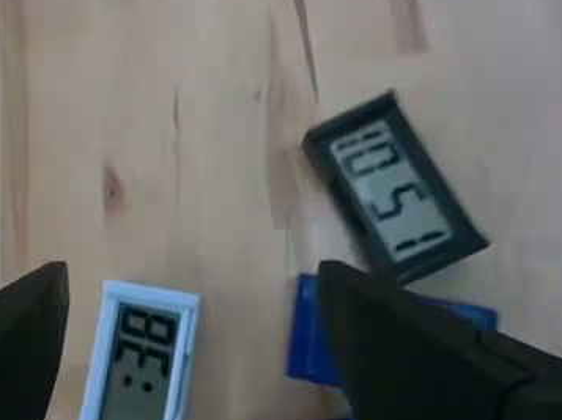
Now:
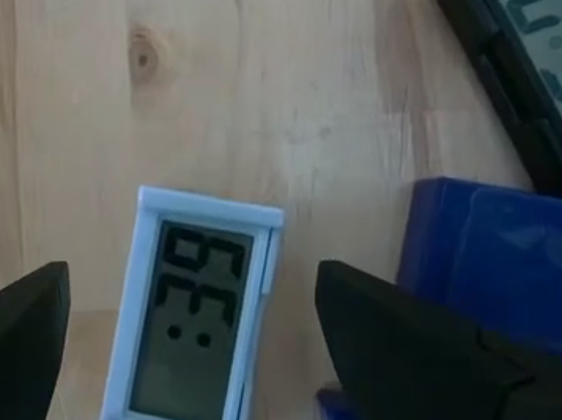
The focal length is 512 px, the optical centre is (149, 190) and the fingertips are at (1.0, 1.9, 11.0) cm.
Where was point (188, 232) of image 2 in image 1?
[137, 310]
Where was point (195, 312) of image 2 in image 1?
[141, 367]
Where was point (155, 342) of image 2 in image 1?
[114, 388]
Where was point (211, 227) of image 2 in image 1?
[152, 307]
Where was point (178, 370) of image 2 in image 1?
[130, 408]
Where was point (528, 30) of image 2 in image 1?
[355, 176]
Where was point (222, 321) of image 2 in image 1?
[160, 373]
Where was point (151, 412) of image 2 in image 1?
out of view
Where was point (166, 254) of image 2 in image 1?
[122, 325]
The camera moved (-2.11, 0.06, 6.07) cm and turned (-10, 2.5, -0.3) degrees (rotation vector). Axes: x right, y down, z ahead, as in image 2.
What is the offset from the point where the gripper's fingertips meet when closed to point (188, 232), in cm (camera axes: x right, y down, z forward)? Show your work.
Same point in image 1: (137, 310)
Lens distortion: small
With the camera's turn undone = (137, 310) rotated by (10, -2.5, 0.3) degrees = (115, 219)
Disparity in x = 115 - 188 = -73 px
Pixels from centre = 115 - 149 = -34 px
Depth = (focal length · move right - pixels from centre · move ahead) / disparity = (512 · (-2.11) - (-34) · 6.07) / (-73) = (-1080.32 - (-206.38)) / (-73) = -873.94 / (-73) = 12.0 cm
Right of the camera = (x - centre x) · depth / focal length = (188 - 149) · 12.0 / 512 = 0.9 cm
Down from the camera = (y - centre y) · depth / focal length = (232 - 190) · 12.0 / 512 = 1.0 cm
From the fingertips = (right, down, depth) - fingertips = (0.9, 1.0, 12.0) - (1.0, 1.9, 11.0) = (-0.1, -0.9, 1.0) cm
Between the fingers? maybe
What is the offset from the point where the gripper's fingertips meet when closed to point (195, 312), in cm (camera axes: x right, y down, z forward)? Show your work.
Same point in image 1: (141, 367)
Lens distortion: small
With the camera's turn undone = (141, 367) rotated by (10, -2.5, 0.3) degrees = (119, 272)
Disparity in x = 119 - 195 = -76 px
Pixels from centre = 119 - 149 = -30 px
Depth = (focal length · move right - pixels from centre · move ahead) / disparity = (512 · (-2.11) - (-30) · 6.07) / (-76) = (-1080.32 - (-182.1)) / (-76) = -898.22 / (-76) = 11.8 cm
Right of the camera = (x - centre x) · depth / focal length = (195 - 149) · 11.8 / 512 = 1.1 cm
Down from the camera = (y - centre y) · depth / focal length = (312 - 190) · 11.8 / 512 = 2.8 cm
From the fingertips = (right, down, depth) - fingertips = (1.1, 2.8, 11.8) - (1.0, 1.9, 11.0) = (0.1, 0.9, 0.8) cm
Between the fingers? maybe
